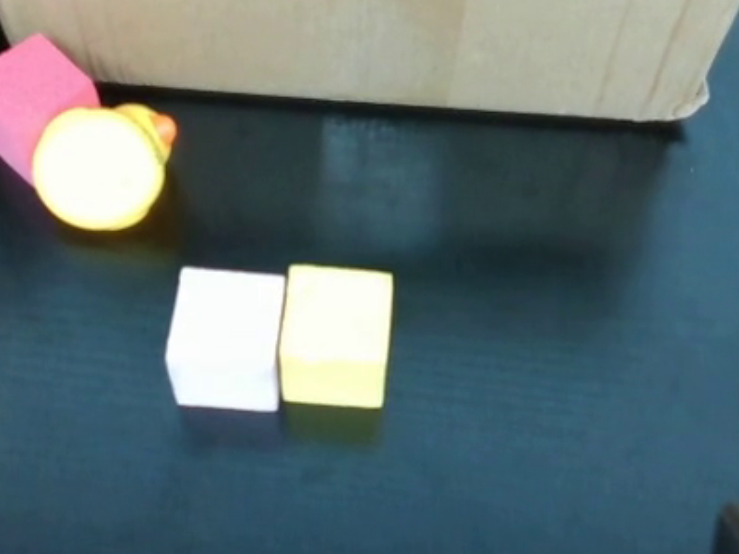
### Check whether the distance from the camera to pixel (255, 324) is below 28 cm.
no

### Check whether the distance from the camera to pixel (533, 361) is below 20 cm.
no

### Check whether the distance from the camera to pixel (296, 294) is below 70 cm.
yes

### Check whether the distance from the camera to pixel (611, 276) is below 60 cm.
yes

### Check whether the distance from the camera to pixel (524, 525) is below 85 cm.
yes

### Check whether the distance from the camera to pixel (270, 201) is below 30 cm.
no

